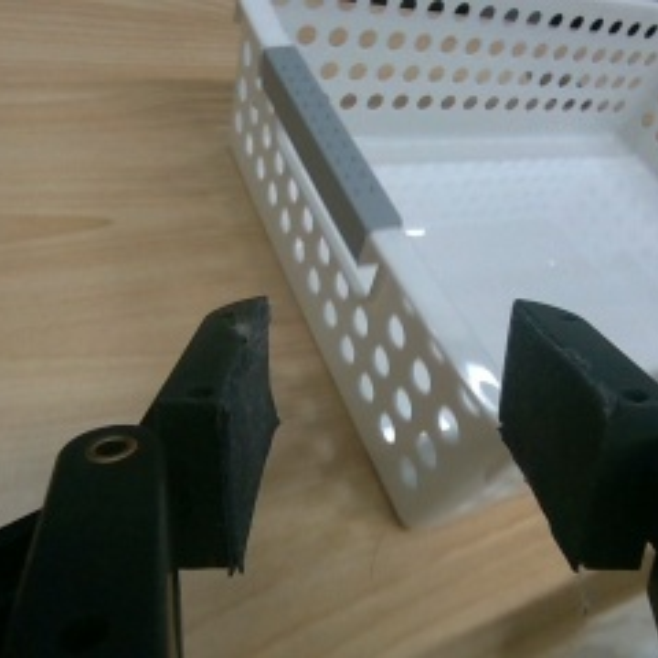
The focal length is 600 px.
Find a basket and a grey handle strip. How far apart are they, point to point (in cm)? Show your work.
Basket: pixel (577, 248), depth ≈ 30.3 cm
Grey handle strip: pixel (330, 135), depth ≈ 16.7 cm
Gap in the image plane ≈ 12.6 cm
Depth gap = 30.3 − 16.7 = 13.6 cm
Total distance = √(gap in the image plane² + depth gap²) = √(12.6² + 13.6²) = 18.5 cm
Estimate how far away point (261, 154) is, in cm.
23.3
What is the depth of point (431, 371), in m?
0.15
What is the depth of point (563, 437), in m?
0.08
